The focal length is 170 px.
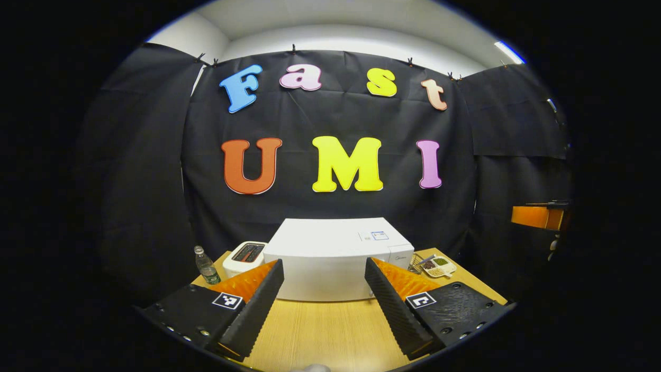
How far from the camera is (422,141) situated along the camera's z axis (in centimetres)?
76.3

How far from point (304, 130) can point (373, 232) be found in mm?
565

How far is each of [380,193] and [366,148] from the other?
0.819ft

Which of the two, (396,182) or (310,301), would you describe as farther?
(396,182)

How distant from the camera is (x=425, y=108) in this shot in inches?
29.83

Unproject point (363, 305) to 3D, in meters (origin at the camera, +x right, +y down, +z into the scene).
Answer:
(0.103, 0.412, 0.386)

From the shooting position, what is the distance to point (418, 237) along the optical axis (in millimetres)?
802

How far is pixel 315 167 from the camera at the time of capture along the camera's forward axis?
74.7 cm

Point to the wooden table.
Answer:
[329,338]

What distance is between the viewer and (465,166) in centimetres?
76.5

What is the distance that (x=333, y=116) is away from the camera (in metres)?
0.74

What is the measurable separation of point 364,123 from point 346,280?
2.416ft

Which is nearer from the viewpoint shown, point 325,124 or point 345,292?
point 345,292

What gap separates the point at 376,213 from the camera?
78.5 cm

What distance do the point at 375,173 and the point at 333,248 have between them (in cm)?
50.5

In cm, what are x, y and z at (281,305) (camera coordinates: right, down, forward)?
(-14.8, 41.1, 37.4)

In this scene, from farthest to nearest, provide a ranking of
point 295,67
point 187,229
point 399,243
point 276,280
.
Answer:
point 295,67
point 187,229
point 399,243
point 276,280

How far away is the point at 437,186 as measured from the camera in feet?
2.59
